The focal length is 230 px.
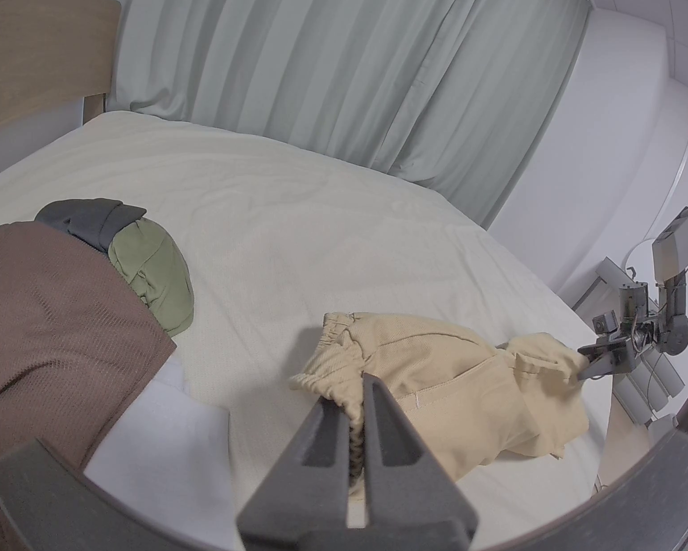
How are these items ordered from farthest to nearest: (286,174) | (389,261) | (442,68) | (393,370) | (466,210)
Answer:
(466,210) > (442,68) > (286,174) > (389,261) > (393,370)

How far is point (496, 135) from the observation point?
1286mm

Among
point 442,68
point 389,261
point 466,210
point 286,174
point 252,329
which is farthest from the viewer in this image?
point 466,210

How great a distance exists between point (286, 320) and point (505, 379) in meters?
0.219

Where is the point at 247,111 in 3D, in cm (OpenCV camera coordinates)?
(-43.9, -71.9, 83.9)

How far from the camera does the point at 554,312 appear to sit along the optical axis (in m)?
0.614

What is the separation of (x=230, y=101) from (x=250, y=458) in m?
1.183

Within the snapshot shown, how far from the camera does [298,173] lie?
26.48 inches

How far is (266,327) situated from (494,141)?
1895 millimetres

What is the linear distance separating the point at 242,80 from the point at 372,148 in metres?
0.758

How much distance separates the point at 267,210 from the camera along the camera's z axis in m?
0.426

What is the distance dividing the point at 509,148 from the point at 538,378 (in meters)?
1.910

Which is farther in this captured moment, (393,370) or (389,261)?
(389,261)

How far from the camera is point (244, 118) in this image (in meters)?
0.856

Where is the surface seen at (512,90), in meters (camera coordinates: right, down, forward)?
(1.151, -1.243, 1.052)

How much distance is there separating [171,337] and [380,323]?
0.205 m

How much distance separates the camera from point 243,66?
699 millimetres

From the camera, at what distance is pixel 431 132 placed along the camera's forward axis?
1.173 metres

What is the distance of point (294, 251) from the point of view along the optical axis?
1.177ft

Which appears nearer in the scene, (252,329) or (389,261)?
(252,329)

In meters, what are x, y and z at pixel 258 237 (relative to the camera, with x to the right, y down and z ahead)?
(-0.136, -0.059, 0.353)

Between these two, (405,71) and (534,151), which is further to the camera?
(534,151)

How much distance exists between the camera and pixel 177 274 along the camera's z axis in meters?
0.213
